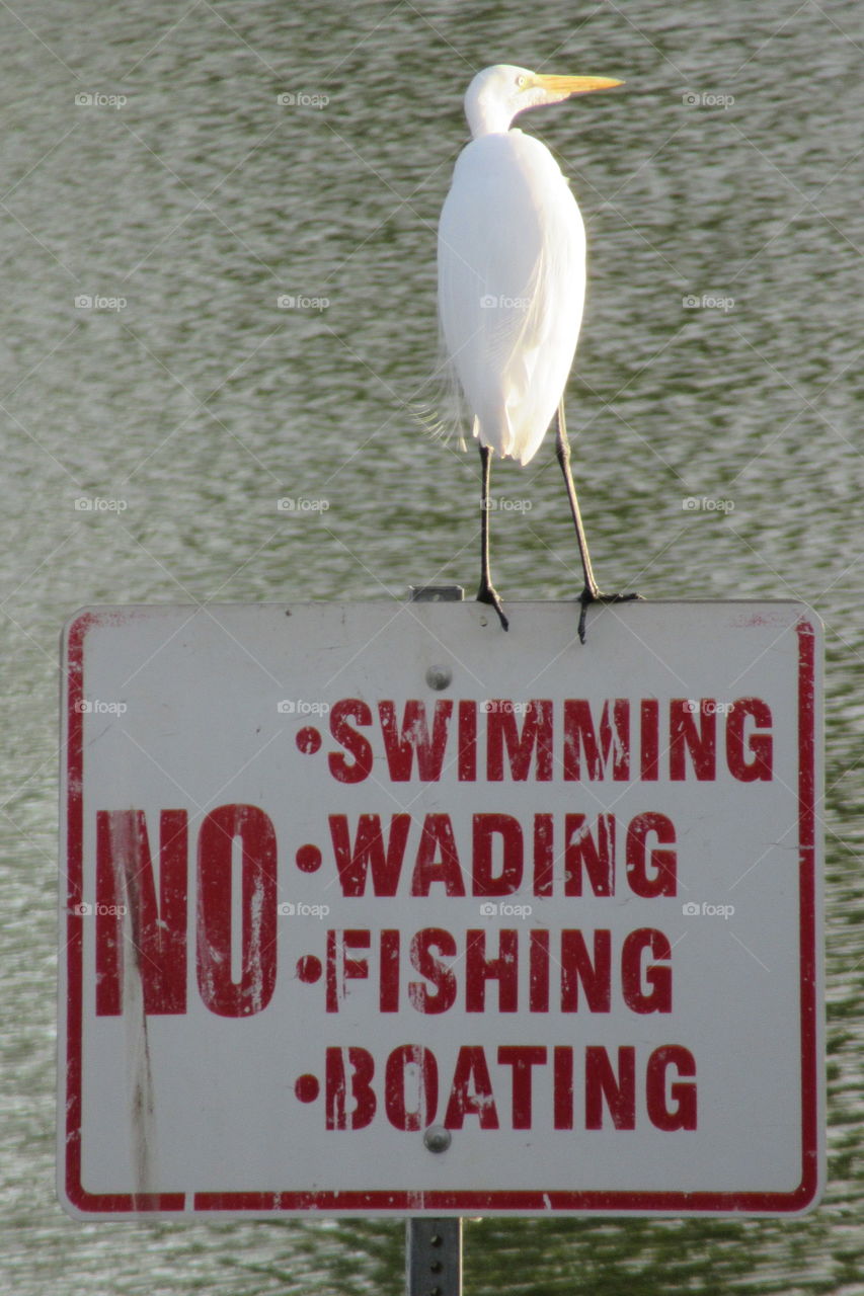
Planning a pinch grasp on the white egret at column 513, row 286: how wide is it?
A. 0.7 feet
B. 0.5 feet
B. 0.5 feet
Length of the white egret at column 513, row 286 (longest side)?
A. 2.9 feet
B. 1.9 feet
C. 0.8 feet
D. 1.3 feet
B. 1.9 feet
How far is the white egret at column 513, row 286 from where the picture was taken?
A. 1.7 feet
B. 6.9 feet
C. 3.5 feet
B. 6.9 feet
